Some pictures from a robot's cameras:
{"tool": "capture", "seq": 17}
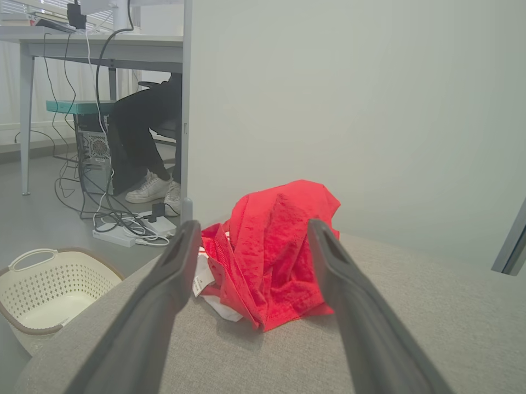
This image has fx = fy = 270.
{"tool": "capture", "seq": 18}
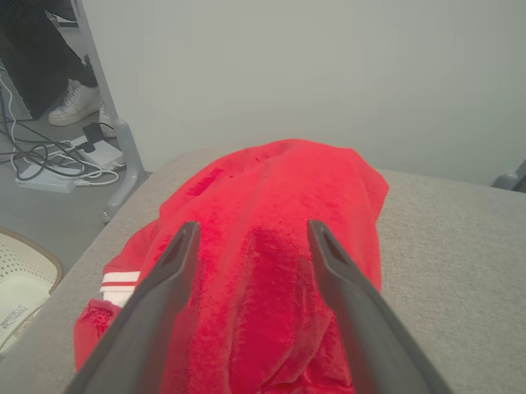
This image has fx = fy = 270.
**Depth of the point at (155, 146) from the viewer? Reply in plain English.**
72.9 cm, roughly.

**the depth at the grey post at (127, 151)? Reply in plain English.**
Depth: 75.6 cm.

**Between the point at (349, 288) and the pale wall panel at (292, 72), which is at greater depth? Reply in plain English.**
The pale wall panel at (292, 72), it's more distant.

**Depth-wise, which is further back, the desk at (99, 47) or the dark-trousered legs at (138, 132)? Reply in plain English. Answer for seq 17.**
My answer is the dark-trousered legs.

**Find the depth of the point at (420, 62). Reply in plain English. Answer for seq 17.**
It's 65.0 cm away.

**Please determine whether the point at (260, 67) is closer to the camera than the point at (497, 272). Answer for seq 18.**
nope

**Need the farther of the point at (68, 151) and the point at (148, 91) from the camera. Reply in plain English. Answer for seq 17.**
I'd go with the point at (68, 151).

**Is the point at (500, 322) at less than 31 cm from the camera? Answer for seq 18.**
yep

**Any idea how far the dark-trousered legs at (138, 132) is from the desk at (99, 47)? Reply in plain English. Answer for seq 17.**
Estimated: 64.0 cm.

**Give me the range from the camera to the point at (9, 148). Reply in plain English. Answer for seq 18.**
Roughly 103.6 cm from the viewpoint.

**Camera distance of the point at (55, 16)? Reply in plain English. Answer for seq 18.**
113.9 cm.

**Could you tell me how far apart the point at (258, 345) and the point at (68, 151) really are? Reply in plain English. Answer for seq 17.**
~259.5 cm

